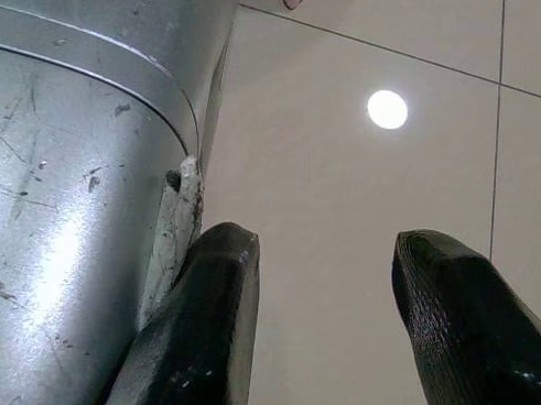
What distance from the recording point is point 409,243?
0.286 feet

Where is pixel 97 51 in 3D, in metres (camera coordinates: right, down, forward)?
(-0.036, -0.032, 0.097)

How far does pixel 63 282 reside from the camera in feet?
0.232

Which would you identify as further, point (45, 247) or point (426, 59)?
point (426, 59)

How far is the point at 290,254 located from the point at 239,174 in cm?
11.4

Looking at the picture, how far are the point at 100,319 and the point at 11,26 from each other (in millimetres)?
64

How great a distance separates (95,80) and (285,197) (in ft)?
1.515

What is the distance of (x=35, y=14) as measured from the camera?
0.322 feet

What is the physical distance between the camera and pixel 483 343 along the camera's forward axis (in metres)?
0.060

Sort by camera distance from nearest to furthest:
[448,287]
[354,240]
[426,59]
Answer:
1. [448,287]
2. [354,240]
3. [426,59]

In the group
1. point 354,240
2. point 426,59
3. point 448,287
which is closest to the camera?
point 448,287

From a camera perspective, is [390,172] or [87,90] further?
[390,172]

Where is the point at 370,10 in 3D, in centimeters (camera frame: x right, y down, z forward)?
(14.9, -28.6, 66.4)

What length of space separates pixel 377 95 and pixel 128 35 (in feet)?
1.856

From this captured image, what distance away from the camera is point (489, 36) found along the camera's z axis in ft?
2.402

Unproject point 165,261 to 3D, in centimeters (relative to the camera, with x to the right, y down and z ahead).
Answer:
(-1.9, 1.1, 8.2)

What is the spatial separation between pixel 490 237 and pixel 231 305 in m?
0.646

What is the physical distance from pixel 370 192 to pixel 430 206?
9.2 centimetres

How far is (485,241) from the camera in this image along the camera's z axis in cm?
61.9

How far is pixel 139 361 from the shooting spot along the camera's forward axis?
6.5cm

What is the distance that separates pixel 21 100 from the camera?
8.5cm

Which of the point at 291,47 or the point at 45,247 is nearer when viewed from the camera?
the point at 45,247

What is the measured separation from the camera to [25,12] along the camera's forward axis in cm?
9.8
